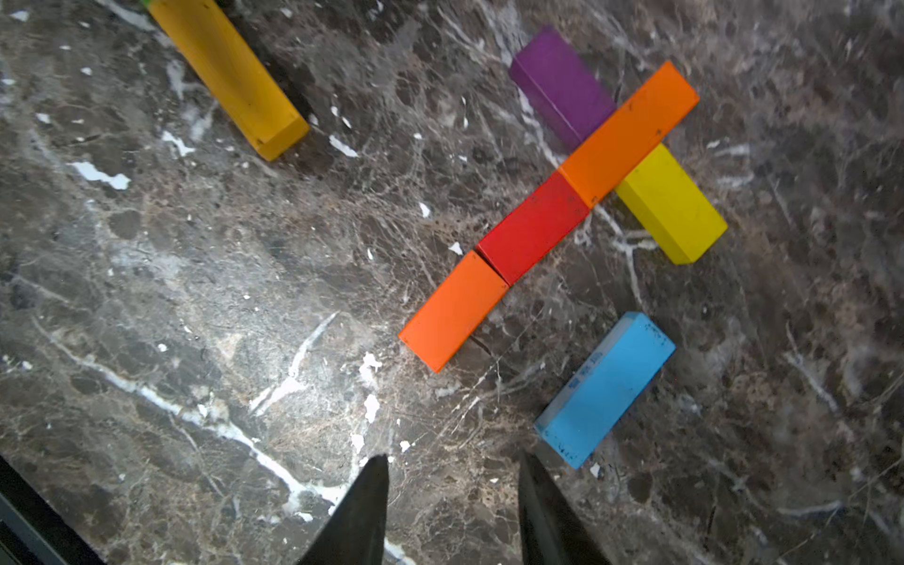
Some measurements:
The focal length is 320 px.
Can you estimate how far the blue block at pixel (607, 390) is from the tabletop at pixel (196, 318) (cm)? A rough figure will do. Around 23 centimetres.
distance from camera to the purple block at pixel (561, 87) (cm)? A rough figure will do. It's 18 centimetres away.
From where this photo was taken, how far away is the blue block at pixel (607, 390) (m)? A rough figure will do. Its depth is about 0.18 metres.
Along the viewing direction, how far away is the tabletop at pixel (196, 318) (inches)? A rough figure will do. The camera is 7 inches from the tabletop at pixel (196, 318).
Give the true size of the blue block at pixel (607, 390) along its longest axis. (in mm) It comes to about 87 millimetres.
